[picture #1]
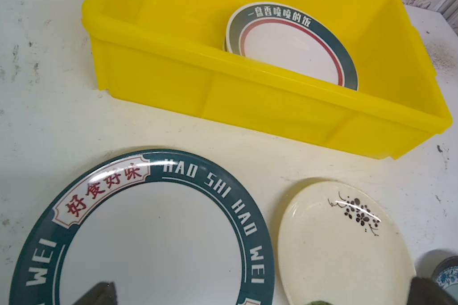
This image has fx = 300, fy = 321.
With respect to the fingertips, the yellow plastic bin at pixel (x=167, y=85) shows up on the left side of the frame.
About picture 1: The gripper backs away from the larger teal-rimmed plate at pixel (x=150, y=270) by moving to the right.
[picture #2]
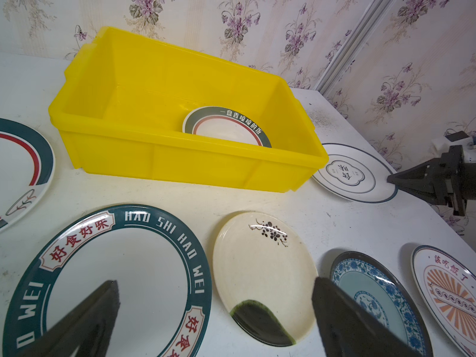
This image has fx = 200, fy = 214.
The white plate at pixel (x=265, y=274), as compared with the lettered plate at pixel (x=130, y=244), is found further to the right in the image.
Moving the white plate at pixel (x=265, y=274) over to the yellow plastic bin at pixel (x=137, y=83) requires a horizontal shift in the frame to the left.
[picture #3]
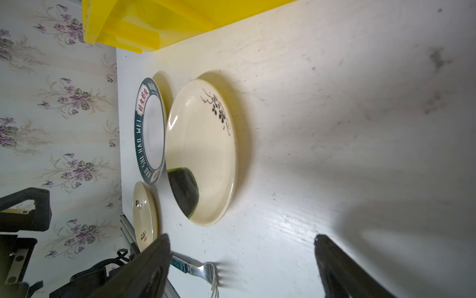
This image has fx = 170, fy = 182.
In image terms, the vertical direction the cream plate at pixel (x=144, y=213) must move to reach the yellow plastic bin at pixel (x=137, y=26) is up.
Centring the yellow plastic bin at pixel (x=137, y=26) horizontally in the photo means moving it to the right.
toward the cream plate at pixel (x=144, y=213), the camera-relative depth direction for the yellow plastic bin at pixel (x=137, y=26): farther
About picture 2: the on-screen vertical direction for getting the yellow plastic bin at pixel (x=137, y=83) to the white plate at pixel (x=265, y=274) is down
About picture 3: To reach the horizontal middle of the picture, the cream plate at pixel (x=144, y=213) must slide right.
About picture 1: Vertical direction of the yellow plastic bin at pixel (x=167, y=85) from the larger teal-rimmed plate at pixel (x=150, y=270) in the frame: up
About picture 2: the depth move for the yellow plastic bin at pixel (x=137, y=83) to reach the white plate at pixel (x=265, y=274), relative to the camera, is closer
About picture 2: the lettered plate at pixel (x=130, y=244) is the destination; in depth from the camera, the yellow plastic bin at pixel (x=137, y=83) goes closer
